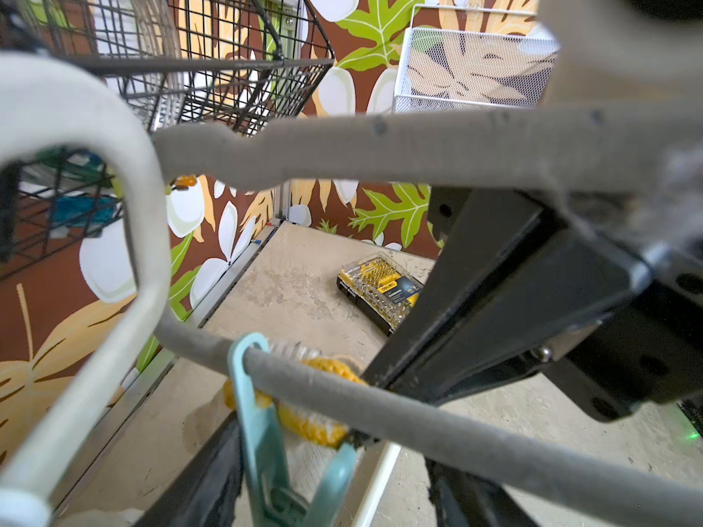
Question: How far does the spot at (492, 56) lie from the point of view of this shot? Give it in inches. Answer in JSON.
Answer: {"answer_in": 20.0}

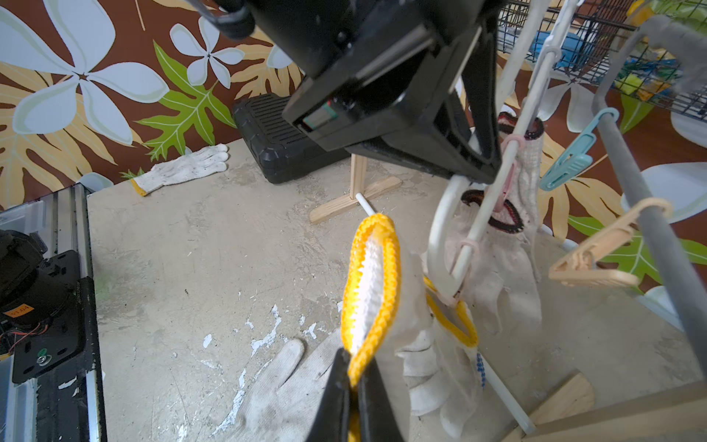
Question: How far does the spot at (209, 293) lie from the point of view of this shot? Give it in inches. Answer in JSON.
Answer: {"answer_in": 16.0}

